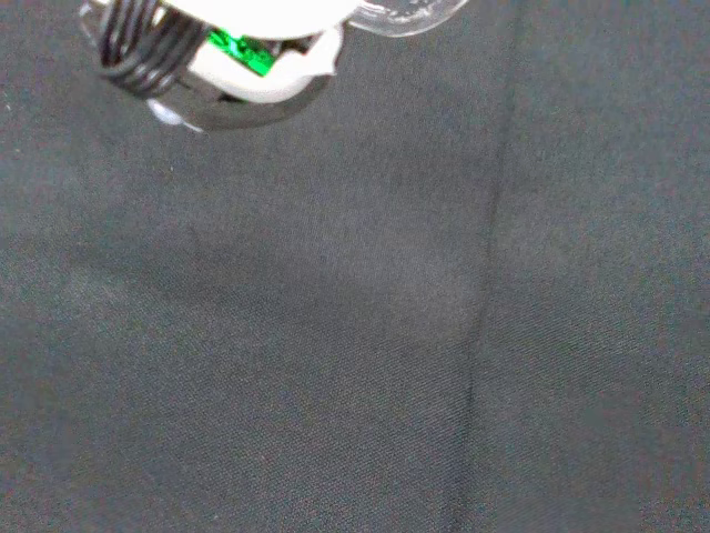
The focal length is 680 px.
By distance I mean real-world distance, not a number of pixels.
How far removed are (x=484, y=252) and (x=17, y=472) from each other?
0.14 m

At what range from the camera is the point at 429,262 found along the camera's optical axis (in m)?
0.21

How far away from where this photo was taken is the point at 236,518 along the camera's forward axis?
173 millimetres

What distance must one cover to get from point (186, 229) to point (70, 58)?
0.232ft

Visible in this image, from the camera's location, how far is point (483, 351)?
201 mm

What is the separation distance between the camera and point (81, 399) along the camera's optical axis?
179mm

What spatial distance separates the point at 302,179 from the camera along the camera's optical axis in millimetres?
214

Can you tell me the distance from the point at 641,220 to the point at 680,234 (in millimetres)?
14

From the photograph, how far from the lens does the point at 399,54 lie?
0.24 meters

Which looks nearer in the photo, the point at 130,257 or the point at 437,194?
the point at 130,257

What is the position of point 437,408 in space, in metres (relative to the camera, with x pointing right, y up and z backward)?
(0.022, -0.040, -0.192)

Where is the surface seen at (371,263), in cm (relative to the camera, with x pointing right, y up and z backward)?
(0.4, 0.1, -20.7)

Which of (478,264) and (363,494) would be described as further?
(478,264)

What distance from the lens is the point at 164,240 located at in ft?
0.66

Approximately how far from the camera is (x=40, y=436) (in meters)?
0.17

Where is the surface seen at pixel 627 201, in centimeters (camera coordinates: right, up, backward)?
(9.0, 2.2, -22.9)

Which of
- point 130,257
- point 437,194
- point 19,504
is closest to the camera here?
point 19,504

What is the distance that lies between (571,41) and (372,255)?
0.389ft

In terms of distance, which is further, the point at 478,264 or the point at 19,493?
the point at 478,264

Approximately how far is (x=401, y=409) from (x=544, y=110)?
0.391ft

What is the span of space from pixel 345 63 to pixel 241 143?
48 millimetres

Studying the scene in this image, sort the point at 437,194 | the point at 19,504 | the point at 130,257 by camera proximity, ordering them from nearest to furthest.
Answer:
the point at 19,504 → the point at 130,257 → the point at 437,194

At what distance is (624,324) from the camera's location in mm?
211
